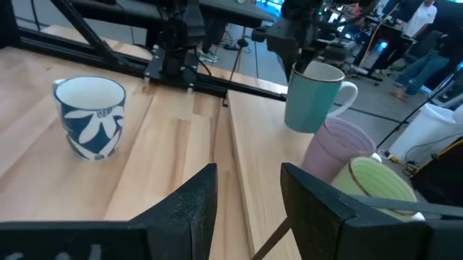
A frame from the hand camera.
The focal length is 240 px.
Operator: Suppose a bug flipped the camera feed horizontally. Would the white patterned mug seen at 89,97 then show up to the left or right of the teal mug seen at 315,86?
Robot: Right
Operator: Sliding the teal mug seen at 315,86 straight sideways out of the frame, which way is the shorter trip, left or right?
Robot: Right
